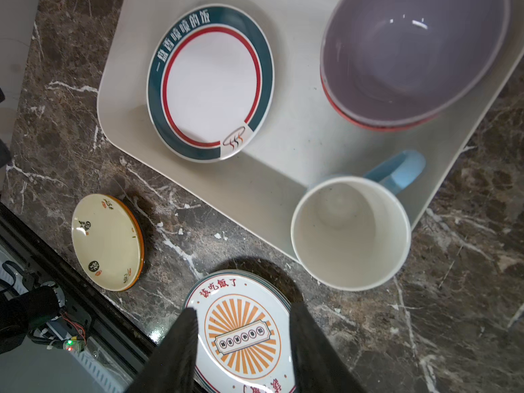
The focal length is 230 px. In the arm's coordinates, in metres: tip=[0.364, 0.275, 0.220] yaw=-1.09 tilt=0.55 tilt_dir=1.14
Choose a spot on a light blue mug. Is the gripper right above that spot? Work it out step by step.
Light blue mug: pixel (350, 223)
Going straight down, the gripper lands at: (298, 224)
Offset right in the image ≈ 0.059 m
Offset up in the image ≈ 0.005 m
Image right, in the arm's axes = (cos(yaw), sin(yaw)) = (cos(-1.09), sin(-1.09)) = (0.462, -0.887)
Image up, in the arm's axes = (-sin(yaw), cos(yaw)) = (0.887, 0.462)
Move = offset right * image right + offset up * image up = 0.059 * (0.462, -0.887) + 0.005 * (0.887, 0.462) = (0.032, -0.050) m
New position = tip + move = (0.364, 0.275) + (0.032, -0.050) = (0.396, 0.225) m
Distance to move = sqrt(0.032^2 + (-0.050)^2) = 0.059 m
Lined up (within 0.02 m)? 0.059 >= 0.02, so no
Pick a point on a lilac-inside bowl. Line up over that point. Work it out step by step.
Lilac-inside bowl: pixel (411, 44)
Going straight down, the gripper lands at: (298, 224)
Offset right in the image ≈ 0.103 m
Offset up in the image ≈ 0.164 m
Image right, in the arm's axes = (cos(yaw), sin(yaw)) = (cos(-1.09), sin(-1.09)) = (0.462, -0.887)
Image up, in the arm's axes = (-sin(yaw), cos(yaw)) = (0.887, 0.462)
Move = offset right * image right + offset up * image up = 0.103 * (0.462, -0.887) + 0.164 * (0.887, 0.462) = (0.193, -0.016) m
New position = tip + move = (0.364, 0.275) + (0.193, -0.016) = (0.557, 0.259) m
Distance to move = sqrt(0.193^2 + (-0.016)^2) = 0.194 m
Lined up before the move (within 0.02 m)? 0.194 >= 0.02, so no
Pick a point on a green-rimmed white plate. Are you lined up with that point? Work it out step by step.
Green-rimmed white plate: pixel (211, 65)
Going straight down, the gripper lands at: (298, 224)
Offset right in the image ≈ -0.112 m
Offset up in the image ≈ 0.195 m
Image right, in the arm's axes = (cos(yaw), sin(yaw)) = (cos(-1.09), sin(-1.09)) = (0.462, -0.887)
Image up, in the arm's axes = (-sin(yaw), cos(yaw)) = (0.887, 0.462)
Move = offset right * image right + offset up * image up = -0.112 * (0.462, -0.887) + 0.195 * (0.887, 0.462) = (0.121, 0.189) m
New position = tip + move = (0.364, 0.275) + (0.121, 0.189) = (0.485, 0.464) m
Distance to move = sqrt(0.121^2 + 0.189^2) = 0.224 m
Lined up (within 0.02 m)? 0.224 >= 0.02, so no
